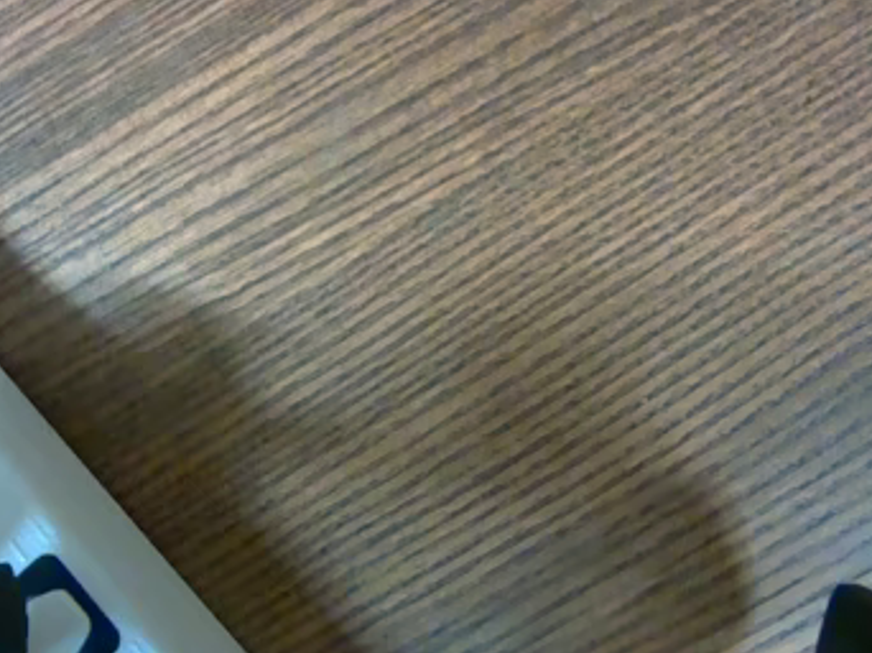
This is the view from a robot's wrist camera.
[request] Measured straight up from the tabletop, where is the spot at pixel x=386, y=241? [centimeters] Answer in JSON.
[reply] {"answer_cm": 0.0}
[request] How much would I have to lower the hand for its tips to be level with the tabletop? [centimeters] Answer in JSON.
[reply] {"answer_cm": 2.2}
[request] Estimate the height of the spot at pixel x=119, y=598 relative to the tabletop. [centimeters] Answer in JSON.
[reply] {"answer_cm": 1.6}
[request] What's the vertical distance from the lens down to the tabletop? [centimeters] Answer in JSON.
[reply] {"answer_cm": 11.8}
